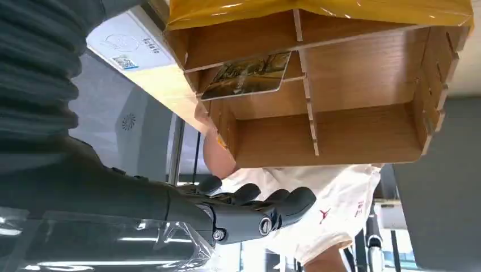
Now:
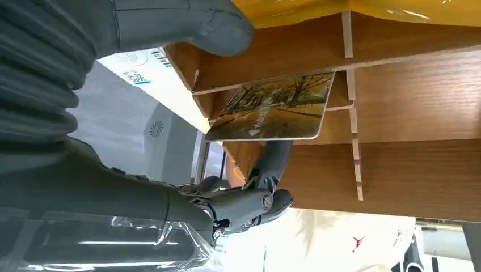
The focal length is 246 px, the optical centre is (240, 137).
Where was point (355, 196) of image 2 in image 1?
[313, 153]
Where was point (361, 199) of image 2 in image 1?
[317, 154]
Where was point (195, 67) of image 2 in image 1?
[185, 51]
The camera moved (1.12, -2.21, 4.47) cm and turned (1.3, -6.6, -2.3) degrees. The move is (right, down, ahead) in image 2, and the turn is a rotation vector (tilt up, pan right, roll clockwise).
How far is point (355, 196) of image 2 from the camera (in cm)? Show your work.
Same point in image 1: (313, 153)
Lens distortion: small
With the camera's turn undone = (313, 153) rotated by (-1.3, 6.6, 2.3) degrees = (344, 163)
Parallax in y = 163 - 196 = -33 px
Pixels from centre = 163 - 137 = 26 px
Depth = (focal length * move down - pixels from centre * move ahead) / parallax = (246 * (-2.21) - 26 * 4.47) / (-33) = (-543.66 - 116.22) / (-33) = -659.88 / (-33) = 20.0 cm
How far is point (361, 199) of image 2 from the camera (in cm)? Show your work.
Same point in image 1: (317, 154)
Lens distortion: small
With the camera's turn undone = (317, 154) rotated by (-1.3, 6.6, 2.3) degrees = (349, 164)
Parallax in y = 164 - 199 = -35 px
Pixels from centre = 164 - 137 = 27 px
Depth = (focal length * move down - pixels from centre * move ahead) / parallax = (246 * (-2.21) - 27 * 4.47) / (-35) = (-543.66 - 120.69) / (-35) = -664.35 / (-35) = 19.0 cm
